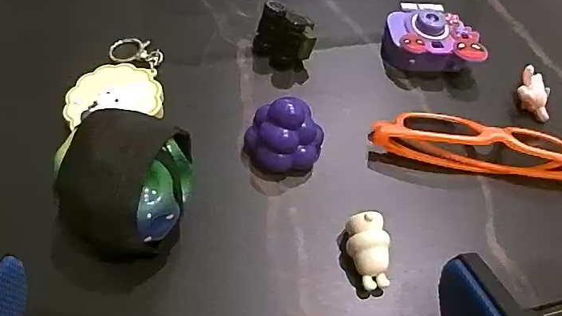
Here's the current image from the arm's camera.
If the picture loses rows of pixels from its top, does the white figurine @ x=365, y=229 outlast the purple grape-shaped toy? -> Yes.
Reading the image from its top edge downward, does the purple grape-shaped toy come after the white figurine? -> No.
